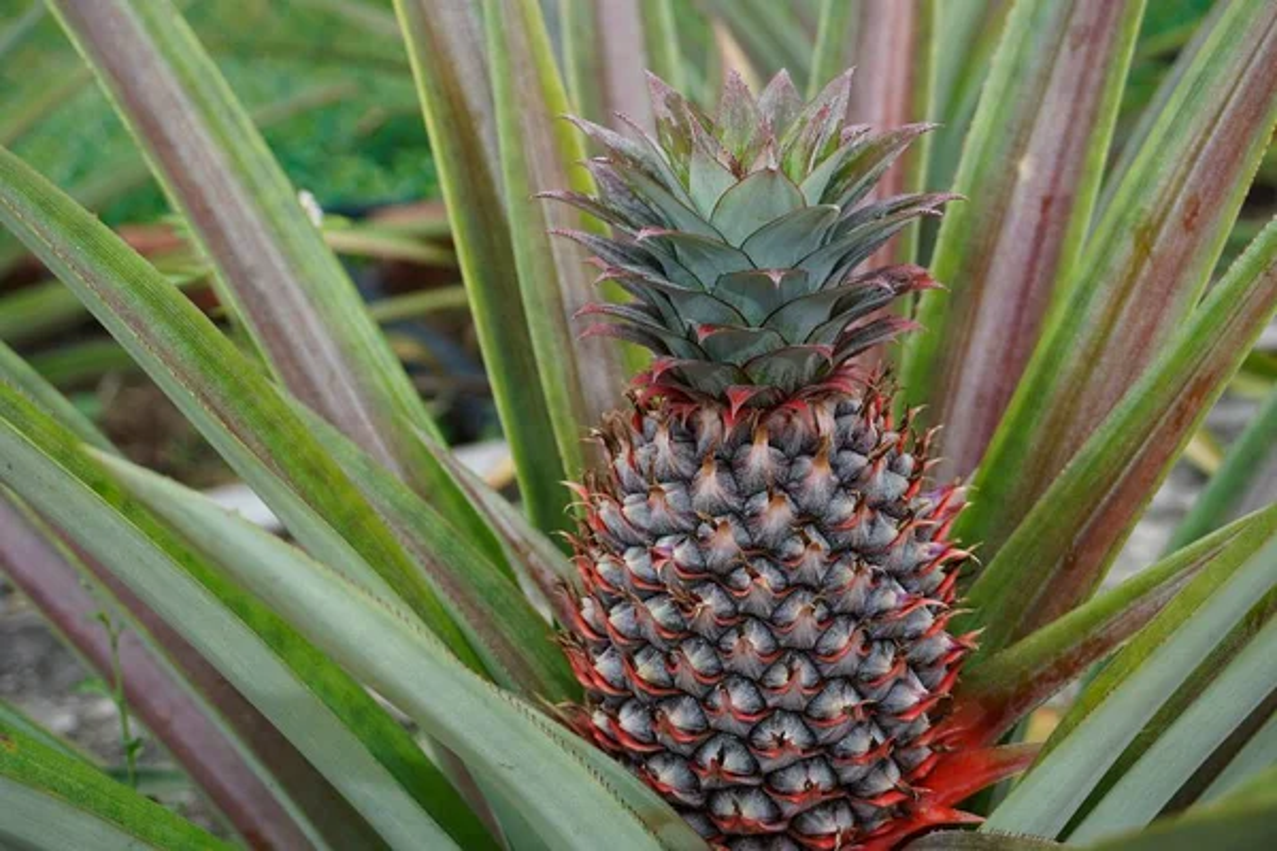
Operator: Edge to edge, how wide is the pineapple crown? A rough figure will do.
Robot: About 4 inches.
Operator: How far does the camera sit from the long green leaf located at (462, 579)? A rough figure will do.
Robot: About 24 inches.
